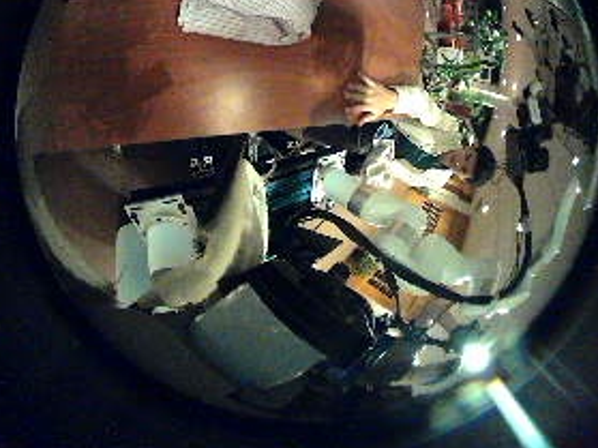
Seen from the camera, point (x=168, y=93) lies at a depth of 122mm.
In the depth comparison of point (x=371, y=204) and point (x=217, y=91), the closer one is point (x=217, y=91).
From where the picture was taken, point (x=316, y=254) is about 455mm away.
The segment joining point (x=412, y=46) and point (x=217, y=91) has a length of 744mm.
The estimated distance from point (x=316, y=254) to point (x=371, y=204) is 187mm.
The distance from the camera to point (x=371, y=39) is 183mm.
Straight-line distance, point (x=168, y=93) to point (x=371, y=39): 455mm.
